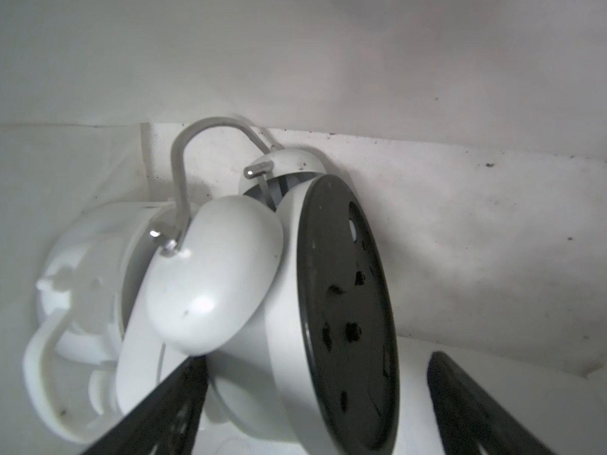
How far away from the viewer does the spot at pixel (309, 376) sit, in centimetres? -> 8.2 centimetres
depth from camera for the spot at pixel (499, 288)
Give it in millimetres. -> 198 millimetres
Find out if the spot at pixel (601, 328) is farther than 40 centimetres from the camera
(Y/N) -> N
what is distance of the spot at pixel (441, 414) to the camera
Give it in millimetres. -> 86 millimetres
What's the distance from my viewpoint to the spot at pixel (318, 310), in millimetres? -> 92 millimetres
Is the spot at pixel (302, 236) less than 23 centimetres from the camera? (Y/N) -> Y
